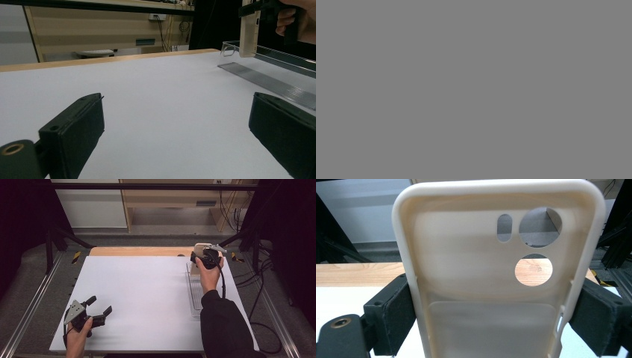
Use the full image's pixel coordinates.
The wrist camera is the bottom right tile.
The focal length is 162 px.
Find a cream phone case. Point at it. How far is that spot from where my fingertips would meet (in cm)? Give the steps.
Where the fingertips would meet: at (486, 277), depth ≈ 11.2 cm
Cream phone case: at (495, 276), depth ≈ 7.5 cm
Ahead = object depth - fingertip depth = 7.5 - 11.2 = -3.7 cm
Right of the fingertips ≈ 0.1 cm
Down from the fingertips ≈ -0.3 cm
Distance = sqrt(ahead^2 + right^2 + down^2) = sqrt((-3.7)^2 + 0.1^2 + (-0.3)^2) = 3.7 cm
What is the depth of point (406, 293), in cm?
7.3
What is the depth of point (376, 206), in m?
1.309
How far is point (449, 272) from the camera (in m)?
0.075
